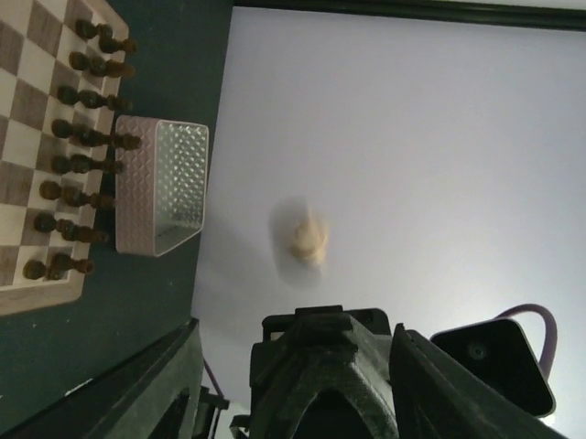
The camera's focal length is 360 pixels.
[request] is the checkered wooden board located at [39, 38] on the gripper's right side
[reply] no
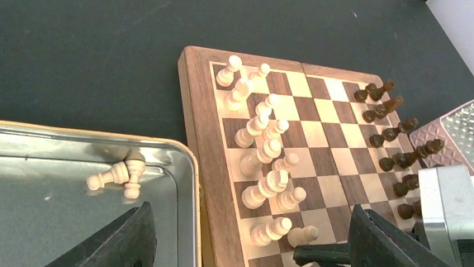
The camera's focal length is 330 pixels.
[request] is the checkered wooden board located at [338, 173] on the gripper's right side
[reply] yes
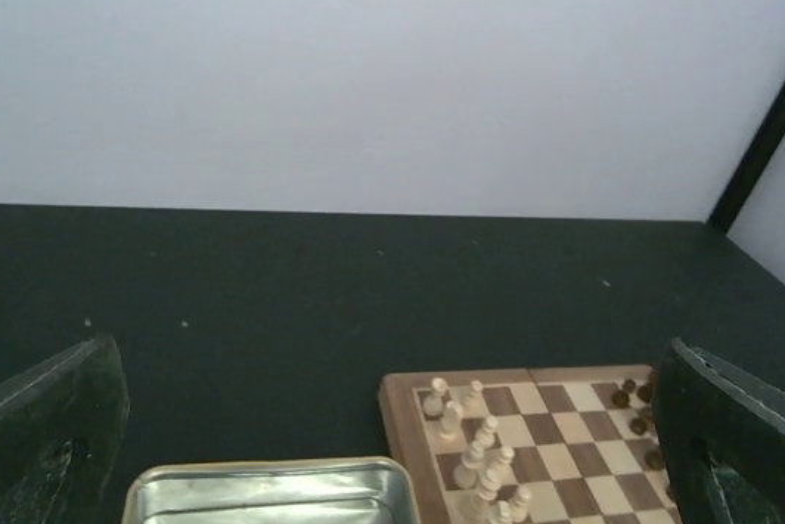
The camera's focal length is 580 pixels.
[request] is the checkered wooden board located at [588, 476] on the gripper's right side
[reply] yes
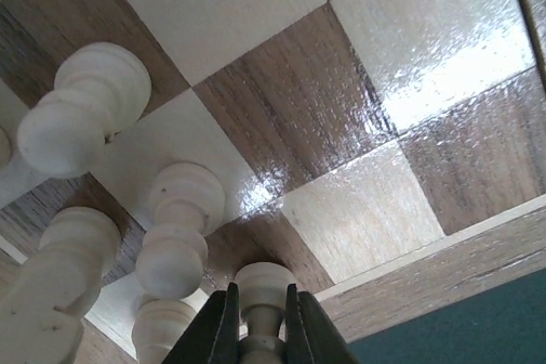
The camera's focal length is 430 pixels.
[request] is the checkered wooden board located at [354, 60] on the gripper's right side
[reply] yes
